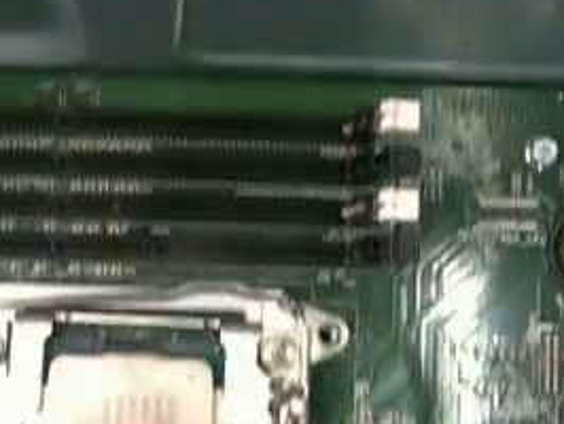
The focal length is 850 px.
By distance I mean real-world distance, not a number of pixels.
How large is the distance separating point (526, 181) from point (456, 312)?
0.037 meters

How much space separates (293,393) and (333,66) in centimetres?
7.9

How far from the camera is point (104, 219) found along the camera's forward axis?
0.657 ft

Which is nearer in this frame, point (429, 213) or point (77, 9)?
point (77, 9)

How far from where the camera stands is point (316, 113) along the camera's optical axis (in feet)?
0.694

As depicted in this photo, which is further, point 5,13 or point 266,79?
point 266,79

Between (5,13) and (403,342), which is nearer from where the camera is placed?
(5,13)

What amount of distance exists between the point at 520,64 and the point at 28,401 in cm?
14.1

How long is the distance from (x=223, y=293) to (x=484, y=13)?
8.3 cm

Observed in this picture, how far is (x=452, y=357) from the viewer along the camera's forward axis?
0.686 feet

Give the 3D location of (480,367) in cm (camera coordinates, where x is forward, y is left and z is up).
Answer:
(21.0, -4.8, -3.8)

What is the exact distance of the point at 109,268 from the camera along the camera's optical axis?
7.83 inches

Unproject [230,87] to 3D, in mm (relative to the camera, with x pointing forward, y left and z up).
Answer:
(210, 13, 30)

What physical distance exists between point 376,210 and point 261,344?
0.040 m

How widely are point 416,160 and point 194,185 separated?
2.04 inches

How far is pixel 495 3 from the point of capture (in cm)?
18.0

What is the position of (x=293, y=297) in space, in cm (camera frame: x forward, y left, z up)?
(20.4, -0.3, -2.1)

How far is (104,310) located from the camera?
195 millimetres

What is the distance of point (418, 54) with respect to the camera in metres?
0.208

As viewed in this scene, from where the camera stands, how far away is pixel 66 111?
20.4 cm

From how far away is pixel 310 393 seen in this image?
0.202 metres
